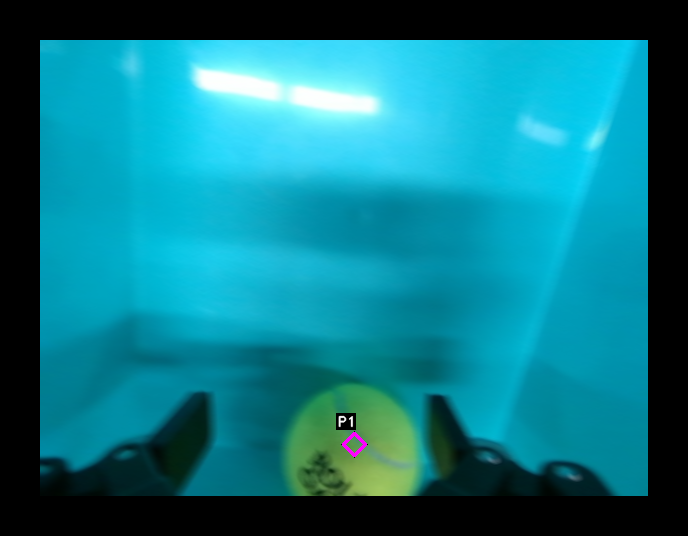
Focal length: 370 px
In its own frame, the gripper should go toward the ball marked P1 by 1cm right and 2cm down.
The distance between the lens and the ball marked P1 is 17cm.
